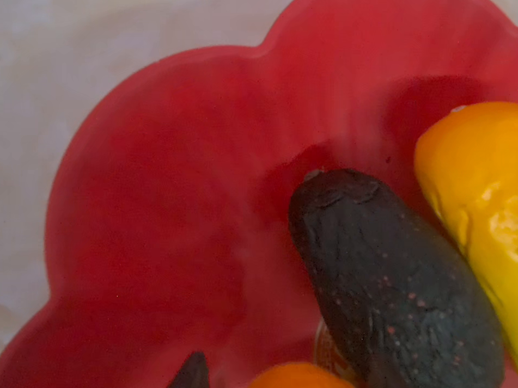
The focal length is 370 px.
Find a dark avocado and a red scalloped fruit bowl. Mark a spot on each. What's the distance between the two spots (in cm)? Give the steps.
Dark avocado: at (403, 302), depth: about 10.7 cm
Red scalloped fruit bowl: at (174, 264), depth: about 12.5 cm
Offset in the image plane: about 7.3 cm
Depth offset = 12.5 - 10.7 = 1.8 cm
Straight-line distance = sqrt(offset in the image plane^2 + depth offset^2) = sqrt(7.3^2 + 1.8^2) = 7.5 cm
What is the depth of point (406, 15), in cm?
12.3
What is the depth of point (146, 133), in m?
0.108
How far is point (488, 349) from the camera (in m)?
0.112
